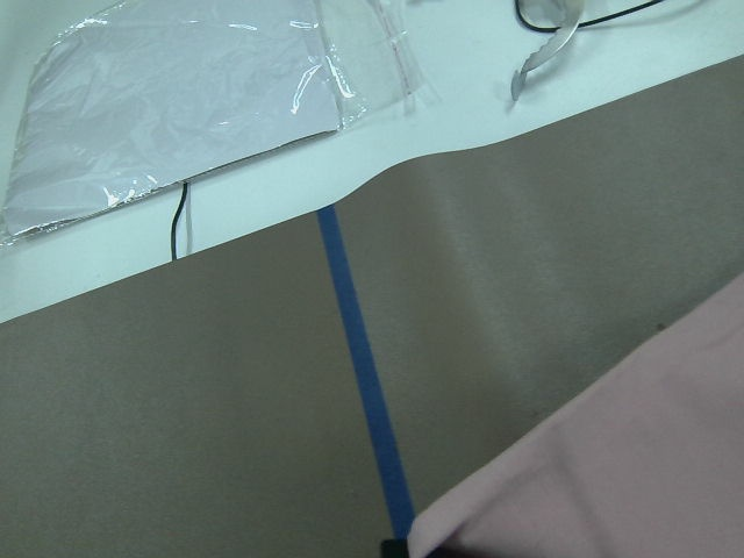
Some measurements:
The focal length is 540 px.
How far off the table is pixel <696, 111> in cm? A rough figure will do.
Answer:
0
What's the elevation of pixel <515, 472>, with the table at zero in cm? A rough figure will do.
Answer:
3
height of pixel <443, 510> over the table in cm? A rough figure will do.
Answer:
4
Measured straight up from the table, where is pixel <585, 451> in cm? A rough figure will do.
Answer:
2
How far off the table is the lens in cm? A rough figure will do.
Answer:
23
